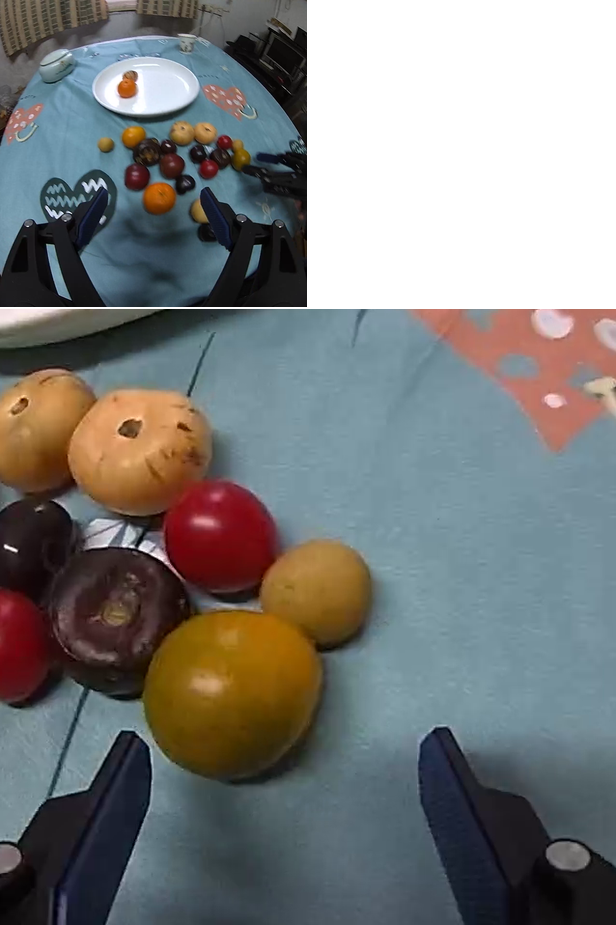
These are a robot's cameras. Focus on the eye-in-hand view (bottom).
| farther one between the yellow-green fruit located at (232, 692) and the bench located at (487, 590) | the bench |
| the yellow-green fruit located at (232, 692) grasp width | 0.040 m |
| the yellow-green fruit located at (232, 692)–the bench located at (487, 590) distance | 0.079 m |
